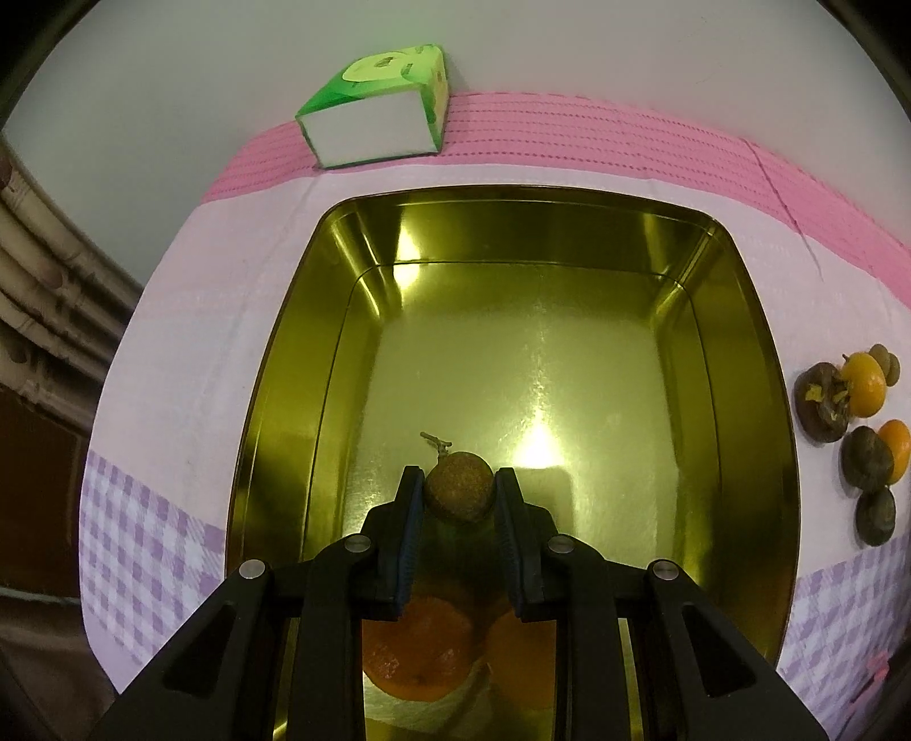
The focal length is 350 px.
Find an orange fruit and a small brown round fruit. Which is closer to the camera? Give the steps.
Orange fruit: at (415, 657), depth ≈ 7.9 cm
Small brown round fruit: at (460, 482), depth ≈ 11.1 cm
Compare the depths: 7.9 < 11.1
Answer: orange fruit
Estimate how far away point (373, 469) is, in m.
0.135
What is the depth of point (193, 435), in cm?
15.1
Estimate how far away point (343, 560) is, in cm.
7.0
